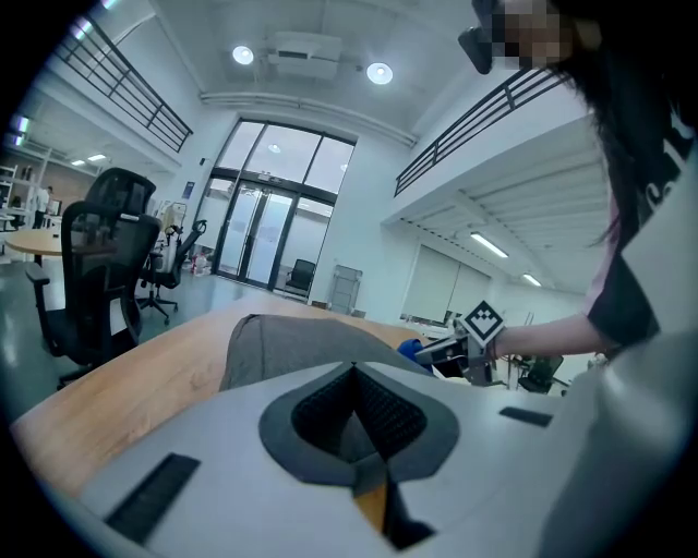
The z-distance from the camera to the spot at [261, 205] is 3.65 m.
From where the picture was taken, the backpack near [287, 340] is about 0.21 m away.
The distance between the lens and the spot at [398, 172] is 3.85 m.
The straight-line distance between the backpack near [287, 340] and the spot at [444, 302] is 5.35 m.
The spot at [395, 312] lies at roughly 4.25 m from the camera.
